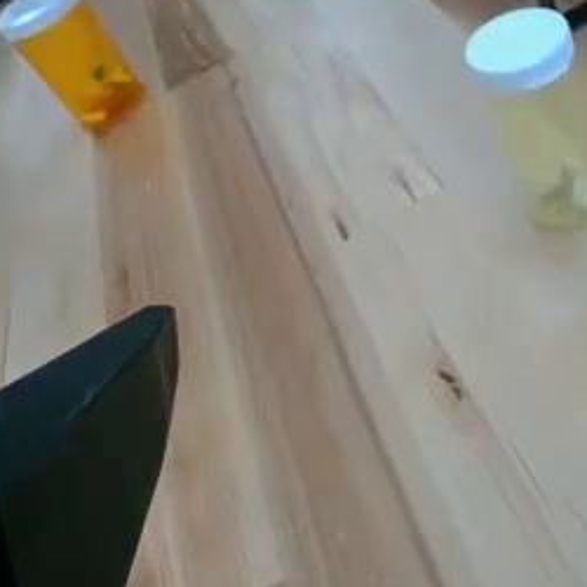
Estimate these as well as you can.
| distance camera to the pale yellowish bottle at [522, 48] | 190 mm. |
| gripper opening for the pale yellowish bottle at [522, 48] | 24 mm. |
